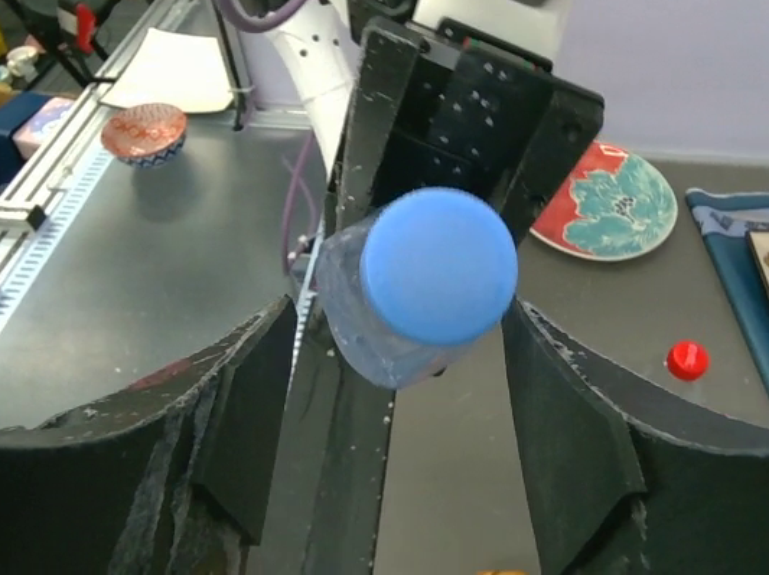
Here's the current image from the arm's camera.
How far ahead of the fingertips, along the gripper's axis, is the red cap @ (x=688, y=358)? 13.1 cm
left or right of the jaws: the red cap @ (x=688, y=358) right
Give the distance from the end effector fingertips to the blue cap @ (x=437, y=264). 4.3 cm
